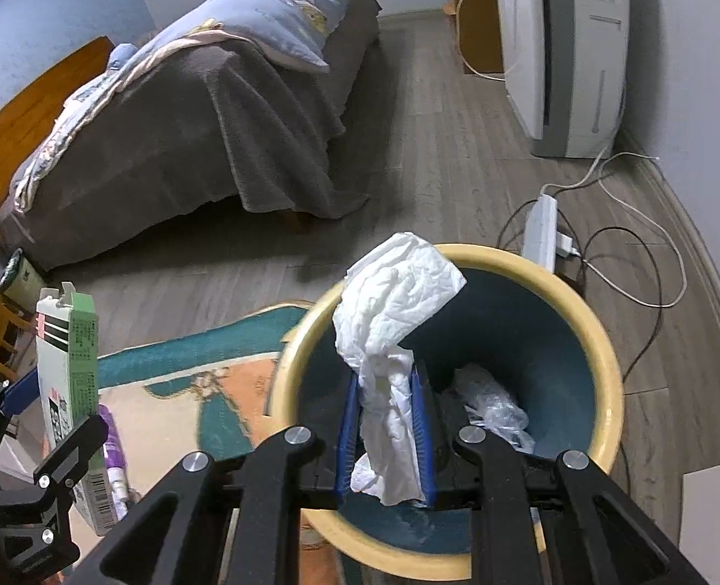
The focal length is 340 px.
Need to know how much deeper point (427, 61) is than point (200, 56).
Answer: about 83.5 centimeters
What's the z-distance of point (614, 321) from the camera?
Answer: about 43.8 centimeters
Looking at this photo, what's the depth of point (355, 14)?
Answer: about 102.1 centimeters
Give the 3D distance separating point (200, 56) and point (355, 14).
Answer: about 96.3 centimeters
What's the as-the-crow-flies distance from point (267, 518) to point (544, 393)?
Answer: about 32.6 centimeters
